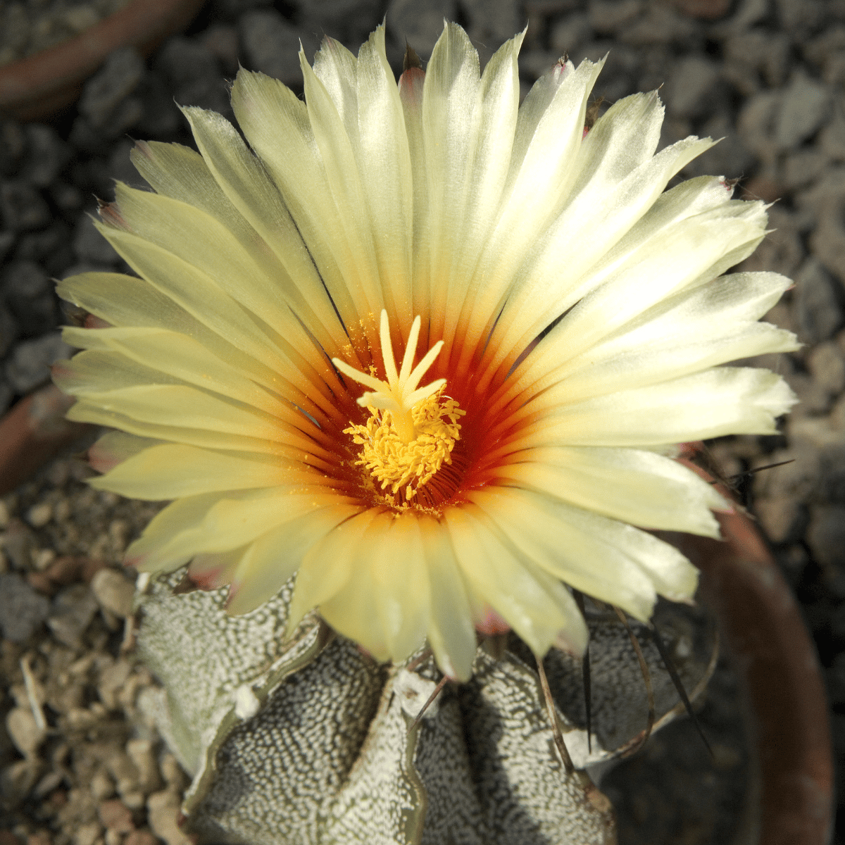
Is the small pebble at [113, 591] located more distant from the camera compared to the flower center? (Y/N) Y.
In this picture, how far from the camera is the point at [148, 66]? 22.2cm.
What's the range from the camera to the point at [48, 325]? 20.9cm.
